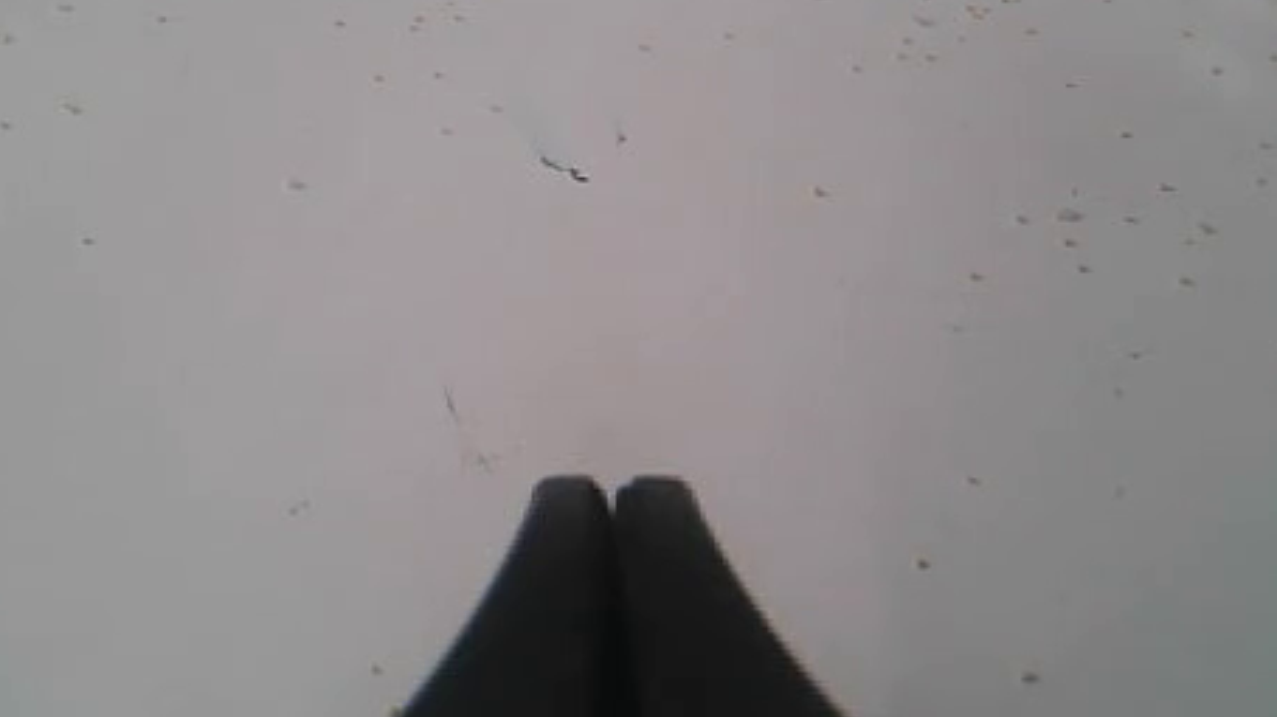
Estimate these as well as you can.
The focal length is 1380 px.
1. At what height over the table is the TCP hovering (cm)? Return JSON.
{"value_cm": 11.7}
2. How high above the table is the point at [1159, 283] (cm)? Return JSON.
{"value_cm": 0.0}
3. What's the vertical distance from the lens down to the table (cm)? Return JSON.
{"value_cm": 22.6}
